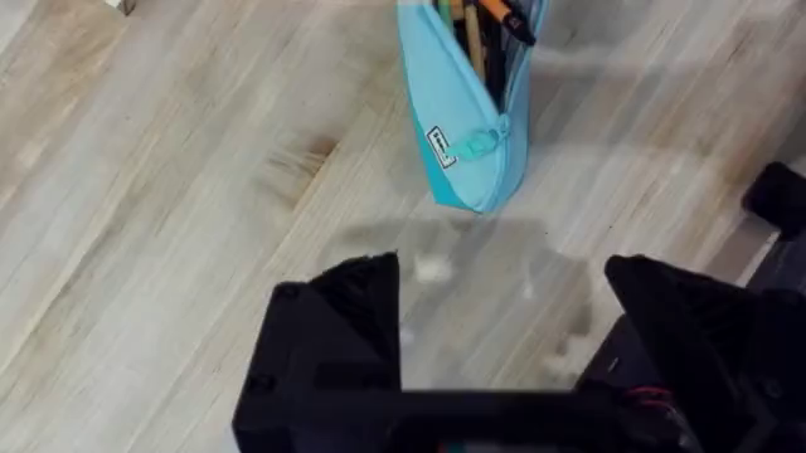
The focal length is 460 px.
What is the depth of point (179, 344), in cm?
41.1
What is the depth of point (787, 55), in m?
0.39
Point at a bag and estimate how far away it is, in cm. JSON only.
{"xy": [471, 132], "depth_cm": 32.9}
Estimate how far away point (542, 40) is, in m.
0.41
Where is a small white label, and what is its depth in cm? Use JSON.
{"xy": [437, 140], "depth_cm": 35.8}
